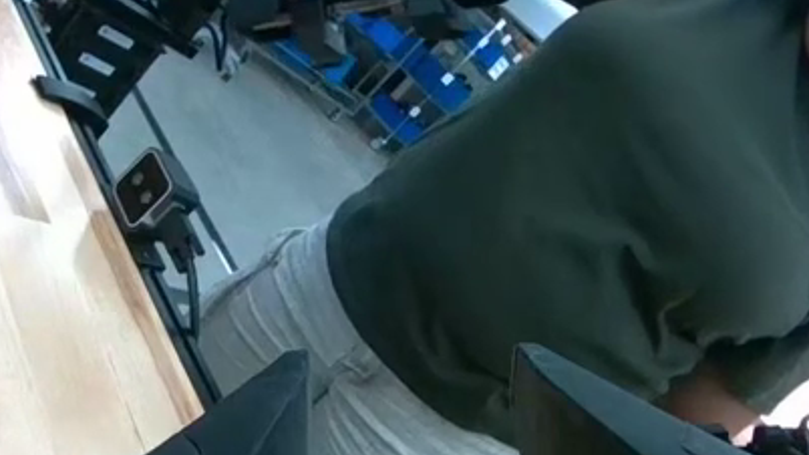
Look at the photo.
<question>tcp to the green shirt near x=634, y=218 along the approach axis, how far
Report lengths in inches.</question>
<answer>About 14.1 in.</answer>
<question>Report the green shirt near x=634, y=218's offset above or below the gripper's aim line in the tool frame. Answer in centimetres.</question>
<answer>7.6 cm down.</answer>
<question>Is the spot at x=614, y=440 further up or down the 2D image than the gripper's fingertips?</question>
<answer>Down.</answer>
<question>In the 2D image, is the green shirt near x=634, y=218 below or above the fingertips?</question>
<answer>Above.</answer>
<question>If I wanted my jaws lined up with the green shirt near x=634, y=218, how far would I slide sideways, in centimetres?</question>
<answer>19.7 cm to the right.</answer>
